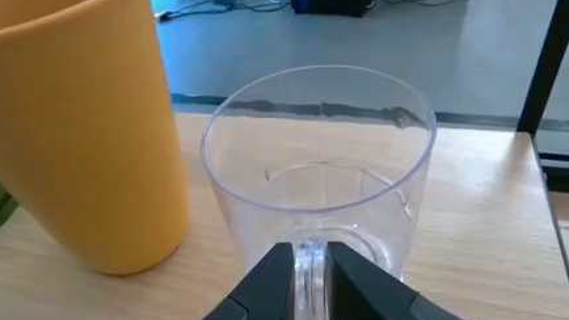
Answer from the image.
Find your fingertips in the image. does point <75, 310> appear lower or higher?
lower

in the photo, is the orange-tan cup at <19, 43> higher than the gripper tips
yes

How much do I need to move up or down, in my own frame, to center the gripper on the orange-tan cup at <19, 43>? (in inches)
up 2.0

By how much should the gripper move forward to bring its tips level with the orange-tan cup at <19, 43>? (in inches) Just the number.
0.9

